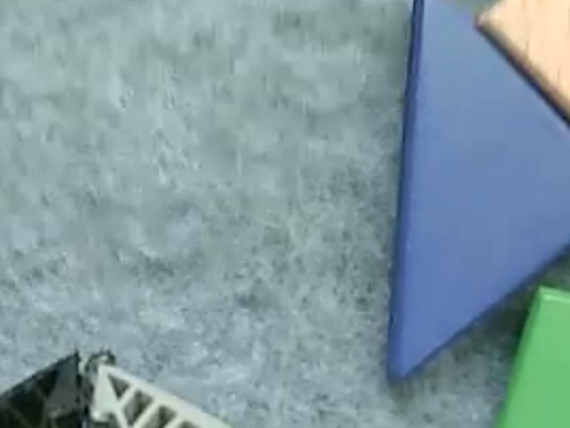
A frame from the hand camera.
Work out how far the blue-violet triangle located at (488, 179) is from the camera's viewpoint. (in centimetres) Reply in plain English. The blue-violet triangle located at (488, 179) sits about 15.7 centimetres away.
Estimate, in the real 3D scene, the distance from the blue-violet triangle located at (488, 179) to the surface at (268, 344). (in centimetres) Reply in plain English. It comes to 4.4 centimetres.
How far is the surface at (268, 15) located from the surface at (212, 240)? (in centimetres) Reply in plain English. 4.1 centimetres
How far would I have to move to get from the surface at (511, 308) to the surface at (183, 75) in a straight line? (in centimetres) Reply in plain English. I get 6.7 centimetres.
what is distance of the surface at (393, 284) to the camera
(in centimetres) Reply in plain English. 15.7 centimetres, roughly.
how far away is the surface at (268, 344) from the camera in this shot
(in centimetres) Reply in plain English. Estimated at 16.0 centimetres.
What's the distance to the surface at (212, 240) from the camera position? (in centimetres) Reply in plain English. The depth is 16.3 centimetres.
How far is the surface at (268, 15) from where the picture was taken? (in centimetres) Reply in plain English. Its depth is about 17.1 centimetres.
